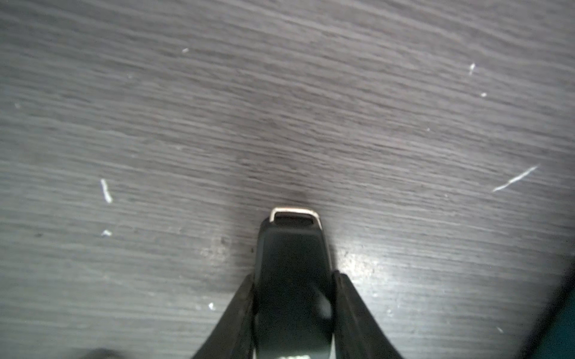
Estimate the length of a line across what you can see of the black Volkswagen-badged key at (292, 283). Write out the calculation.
Actual span ≈ 2.9 cm
Endpoints: (254, 283), (332, 283)
Span in pixels = 332 - 254 = 78 px
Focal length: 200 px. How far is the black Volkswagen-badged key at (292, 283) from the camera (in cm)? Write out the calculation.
Distance from the camera = focal length × actual span / span in pixels = 200 × 2.9 / 78 = 7.4 cm
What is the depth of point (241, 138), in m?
0.081
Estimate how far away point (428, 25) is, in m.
0.079
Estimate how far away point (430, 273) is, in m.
0.103
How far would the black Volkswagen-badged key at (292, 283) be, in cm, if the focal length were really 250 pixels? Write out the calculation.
Distance from the camera = focal length × actual span / span in pixels = 250 × 2.9 / 78 = 9.3 cm
